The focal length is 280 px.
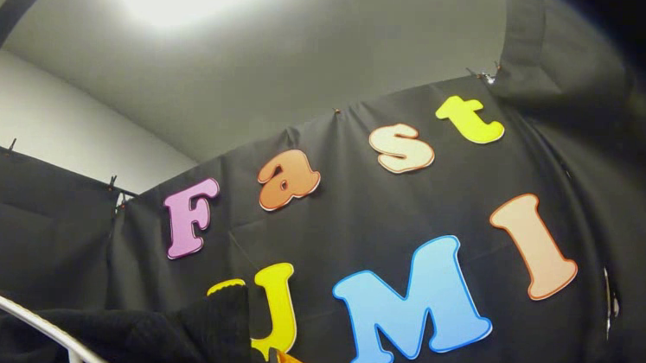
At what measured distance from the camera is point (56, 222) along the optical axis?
2.799ft

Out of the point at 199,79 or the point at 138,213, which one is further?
the point at 199,79

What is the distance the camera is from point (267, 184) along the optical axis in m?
0.95

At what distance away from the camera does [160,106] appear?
191.0 centimetres

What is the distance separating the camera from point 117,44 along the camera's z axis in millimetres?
1282

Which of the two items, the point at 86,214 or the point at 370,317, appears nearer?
the point at 370,317

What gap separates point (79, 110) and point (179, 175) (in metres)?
1.45

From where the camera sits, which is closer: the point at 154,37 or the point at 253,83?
the point at 154,37

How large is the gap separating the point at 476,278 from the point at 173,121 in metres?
2.40

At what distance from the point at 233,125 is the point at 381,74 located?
1.35 metres

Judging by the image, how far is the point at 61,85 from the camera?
1.32 m

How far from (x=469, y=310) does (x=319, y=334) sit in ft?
1.22

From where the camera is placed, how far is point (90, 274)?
78.2 centimetres

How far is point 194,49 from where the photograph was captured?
1566mm

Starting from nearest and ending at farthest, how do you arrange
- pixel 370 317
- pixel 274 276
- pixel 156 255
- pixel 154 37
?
1. pixel 370 317
2. pixel 274 276
3. pixel 156 255
4. pixel 154 37

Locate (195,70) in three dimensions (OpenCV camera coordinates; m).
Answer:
(-0.853, -0.967, 1.720)

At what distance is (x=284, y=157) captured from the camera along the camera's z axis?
1001 millimetres

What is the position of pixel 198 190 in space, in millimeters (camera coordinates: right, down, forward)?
(-500, 30, 1045)

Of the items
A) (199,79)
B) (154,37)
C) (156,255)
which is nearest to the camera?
(156,255)

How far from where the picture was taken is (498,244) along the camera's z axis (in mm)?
570

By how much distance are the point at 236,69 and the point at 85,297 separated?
6.126ft

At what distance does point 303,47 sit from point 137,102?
136.9 centimetres

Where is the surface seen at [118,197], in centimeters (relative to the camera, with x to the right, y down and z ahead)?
(-101.7, 4.6, 112.7)
